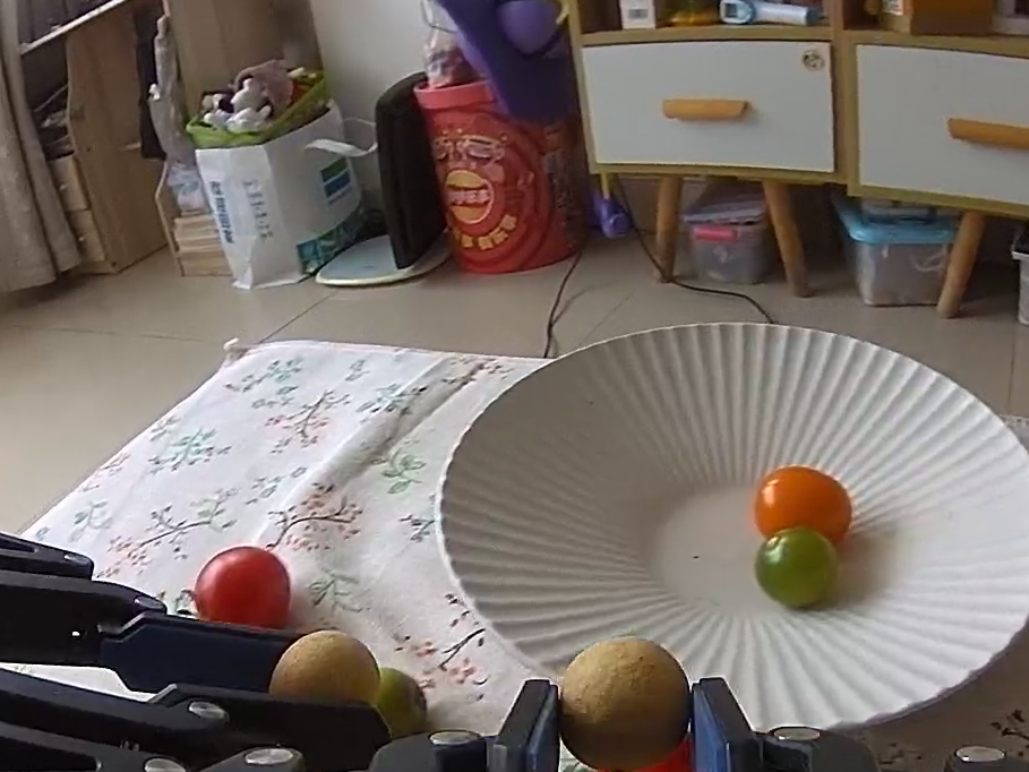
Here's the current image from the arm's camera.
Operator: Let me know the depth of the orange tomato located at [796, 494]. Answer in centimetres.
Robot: 28.8 centimetres or so.
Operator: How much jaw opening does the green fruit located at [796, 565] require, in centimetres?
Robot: About 2.7 centimetres.
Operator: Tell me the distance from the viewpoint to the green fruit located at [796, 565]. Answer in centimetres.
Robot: 26.7 centimetres.
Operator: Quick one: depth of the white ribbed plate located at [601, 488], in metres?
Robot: Close to 0.315 metres.
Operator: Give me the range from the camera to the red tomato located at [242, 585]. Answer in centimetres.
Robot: About 29.3 centimetres from the camera.
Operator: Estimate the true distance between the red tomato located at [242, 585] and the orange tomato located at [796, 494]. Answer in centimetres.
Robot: About 20.5 centimetres, straight-line.
